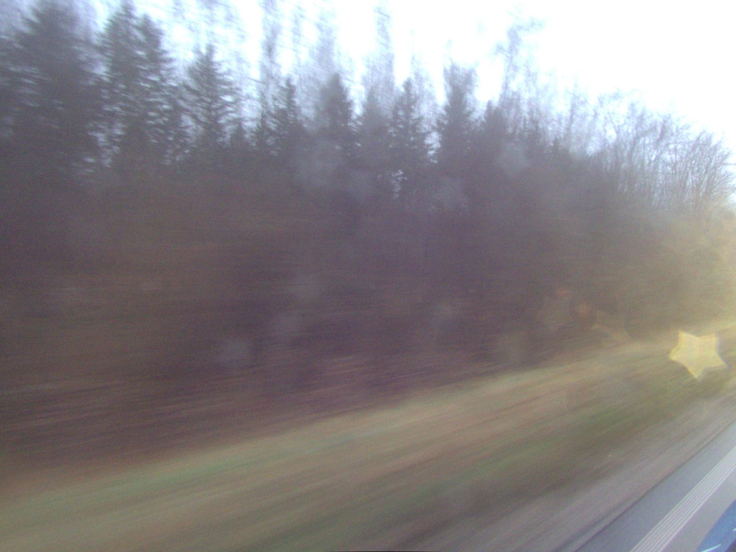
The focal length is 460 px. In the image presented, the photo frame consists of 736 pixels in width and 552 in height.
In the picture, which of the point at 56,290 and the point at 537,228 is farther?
the point at 537,228

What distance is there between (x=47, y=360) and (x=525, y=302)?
10.0m

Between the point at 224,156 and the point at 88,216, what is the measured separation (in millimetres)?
1819

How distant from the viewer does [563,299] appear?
1265 centimetres

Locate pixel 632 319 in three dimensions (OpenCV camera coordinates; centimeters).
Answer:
(902, 143, 1523)

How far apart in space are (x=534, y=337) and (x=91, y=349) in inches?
408

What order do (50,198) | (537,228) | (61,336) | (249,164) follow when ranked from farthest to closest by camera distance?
1. (537,228)
2. (249,164)
3. (50,198)
4. (61,336)

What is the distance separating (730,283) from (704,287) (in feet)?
10.5

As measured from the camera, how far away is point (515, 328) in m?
13.4

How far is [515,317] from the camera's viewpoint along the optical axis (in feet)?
37.0

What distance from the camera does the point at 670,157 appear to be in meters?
46.0

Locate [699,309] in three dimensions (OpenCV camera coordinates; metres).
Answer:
(13.67, 1.32, 18.26)

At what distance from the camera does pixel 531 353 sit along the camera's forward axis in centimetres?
1220

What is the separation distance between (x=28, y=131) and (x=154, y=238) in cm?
237

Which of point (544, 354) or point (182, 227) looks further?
point (544, 354)

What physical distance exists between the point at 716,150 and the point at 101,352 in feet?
208

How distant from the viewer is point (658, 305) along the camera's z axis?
54.6ft

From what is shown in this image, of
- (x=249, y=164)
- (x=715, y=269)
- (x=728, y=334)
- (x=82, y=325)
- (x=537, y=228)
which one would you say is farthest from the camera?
(x=715, y=269)

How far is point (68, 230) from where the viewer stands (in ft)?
19.4

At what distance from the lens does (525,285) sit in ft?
39.0

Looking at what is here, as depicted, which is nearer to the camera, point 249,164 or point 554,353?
point 249,164

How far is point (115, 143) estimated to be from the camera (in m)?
6.86

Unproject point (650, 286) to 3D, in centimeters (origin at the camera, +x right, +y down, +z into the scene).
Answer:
(1002, 36, 1577)
